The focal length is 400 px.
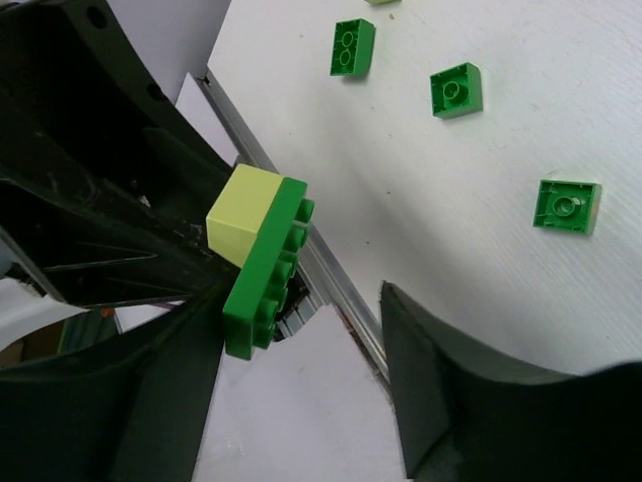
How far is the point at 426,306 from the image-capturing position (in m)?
0.352

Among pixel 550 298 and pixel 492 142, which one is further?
pixel 492 142

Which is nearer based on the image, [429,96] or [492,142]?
[492,142]

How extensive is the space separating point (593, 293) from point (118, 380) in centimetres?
29.0

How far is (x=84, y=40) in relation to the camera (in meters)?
0.148

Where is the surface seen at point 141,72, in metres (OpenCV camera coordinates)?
(-0.075, -0.070, 0.165)

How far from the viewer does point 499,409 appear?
5.3cm

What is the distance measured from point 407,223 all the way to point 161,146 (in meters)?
0.241

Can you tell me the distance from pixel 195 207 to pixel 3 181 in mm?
73

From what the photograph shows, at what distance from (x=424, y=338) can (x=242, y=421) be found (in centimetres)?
56.4

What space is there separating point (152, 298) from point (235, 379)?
0.460 m

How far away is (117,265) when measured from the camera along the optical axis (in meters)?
0.165

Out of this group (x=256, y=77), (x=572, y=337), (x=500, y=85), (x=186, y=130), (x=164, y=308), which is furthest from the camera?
(x=164, y=308)

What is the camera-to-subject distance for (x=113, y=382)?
2.67 inches

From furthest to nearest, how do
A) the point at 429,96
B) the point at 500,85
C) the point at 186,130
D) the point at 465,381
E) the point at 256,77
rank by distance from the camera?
1. the point at 256,77
2. the point at 429,96
3. the point at 500,85
4. the point at 186,130
5. the point at 465,381

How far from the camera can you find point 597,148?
0.834 feet

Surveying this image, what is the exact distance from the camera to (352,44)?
365 mm

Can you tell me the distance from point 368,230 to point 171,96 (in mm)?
440

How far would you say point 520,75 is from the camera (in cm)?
28.4

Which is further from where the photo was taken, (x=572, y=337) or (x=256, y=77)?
(x=256, y=77)

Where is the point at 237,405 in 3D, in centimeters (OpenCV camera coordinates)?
(-12.5, 24.6, 58.9)

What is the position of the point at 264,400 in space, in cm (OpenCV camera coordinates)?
(-7.8, 21.7, 53.7)

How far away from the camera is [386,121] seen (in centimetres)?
36.8
